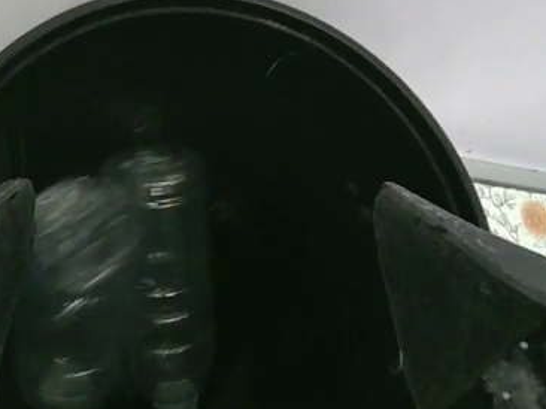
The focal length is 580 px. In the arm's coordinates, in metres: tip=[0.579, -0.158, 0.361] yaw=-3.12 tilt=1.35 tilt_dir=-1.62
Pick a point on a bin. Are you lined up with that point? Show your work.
Bin: pixel (325, 100)
Spot straight below the gripper: (70, 340)
Gap right in the image ~ 0.096 m
Gap up in the image ~ 0.096 m
Image right, in the arm's axes = (cos(yaw), sin(yaw)) = (cos(-3.12), sin(-3.12)) = (-1.000, -0.022)
Image up, in the arm's axes = (-sin(yaw), cos(yaw)) = (0.022, -1.000)
Move = gap right * image right + gap up * image up = 0.096 * (-1.000, -0.022) + 0.096 * (0.022, -1.000) = (-0.094, -0.098) m
New position = tip + move = (0.579, -0.158) + (-0.094, -0.098) = (0.485, -0.256) m
Distance to move = sqrt((-0.094)**2 + (-0.098)**2) = 0.136 m
Lined up (within 0.02 m)? 0.136 >= 0.02, so no
